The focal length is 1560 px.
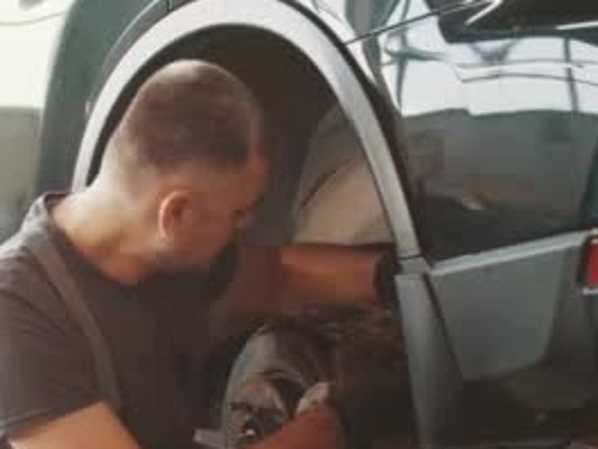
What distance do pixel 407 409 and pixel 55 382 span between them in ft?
1.29

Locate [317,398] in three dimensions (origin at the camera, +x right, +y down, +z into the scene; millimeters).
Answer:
(20, 193, 1737)

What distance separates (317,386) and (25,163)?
1.97ft

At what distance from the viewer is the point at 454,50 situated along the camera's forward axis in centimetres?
143

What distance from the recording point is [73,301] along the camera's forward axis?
5.79ft

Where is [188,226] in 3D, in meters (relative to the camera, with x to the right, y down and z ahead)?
(-0.12, 0.00, 1.71)

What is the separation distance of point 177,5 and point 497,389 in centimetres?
65

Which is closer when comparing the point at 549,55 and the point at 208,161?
the point at 549,55

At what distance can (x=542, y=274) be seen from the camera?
1362 millimetres

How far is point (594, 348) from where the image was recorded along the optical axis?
1.34 meters

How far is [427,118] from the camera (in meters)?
1.46

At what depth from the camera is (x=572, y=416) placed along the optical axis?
1.58 metres

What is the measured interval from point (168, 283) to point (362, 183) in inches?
10.4

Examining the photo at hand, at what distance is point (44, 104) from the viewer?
81.7 inches

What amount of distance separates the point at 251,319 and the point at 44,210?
29 centimetres

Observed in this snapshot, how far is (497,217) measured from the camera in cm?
141

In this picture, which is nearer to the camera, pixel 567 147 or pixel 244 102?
pixel 567 147

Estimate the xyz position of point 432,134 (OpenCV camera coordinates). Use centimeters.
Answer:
(12, -8, 146)

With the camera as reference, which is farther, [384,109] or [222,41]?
[222,41]

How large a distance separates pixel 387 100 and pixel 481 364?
10.6 inches

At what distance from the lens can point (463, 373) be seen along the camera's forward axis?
1449mm
